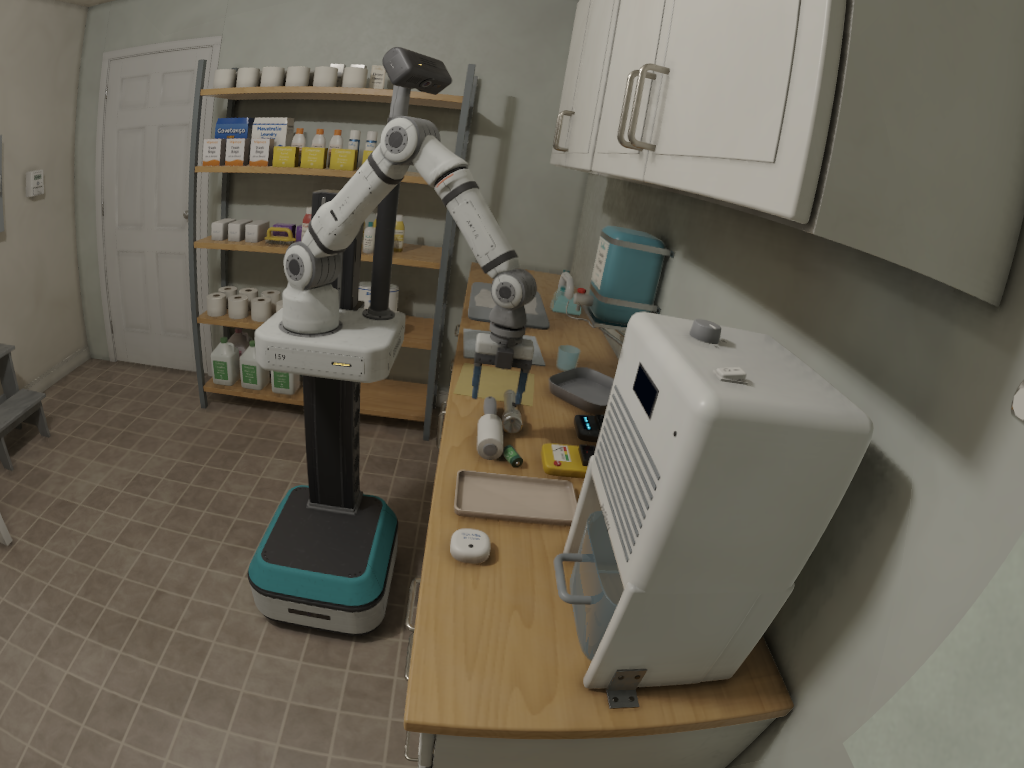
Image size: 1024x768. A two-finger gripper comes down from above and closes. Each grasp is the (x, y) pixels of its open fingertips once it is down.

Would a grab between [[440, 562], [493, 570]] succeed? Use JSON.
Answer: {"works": false, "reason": "slips"}

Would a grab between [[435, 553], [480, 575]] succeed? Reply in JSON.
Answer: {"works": false, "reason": "slips"}

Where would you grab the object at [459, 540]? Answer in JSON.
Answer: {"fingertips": [[444, 545], [495, 553]]}

